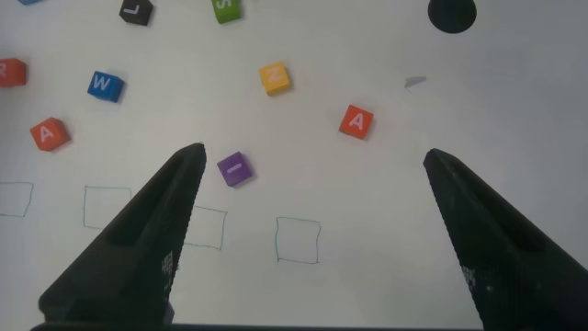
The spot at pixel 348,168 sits 349 mm from the camera.
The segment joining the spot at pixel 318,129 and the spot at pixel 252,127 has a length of 79 mm.
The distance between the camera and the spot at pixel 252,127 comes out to 358 mm.
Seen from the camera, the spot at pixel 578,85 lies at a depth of 351 mm.
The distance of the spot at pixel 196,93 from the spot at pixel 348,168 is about 207 mm.
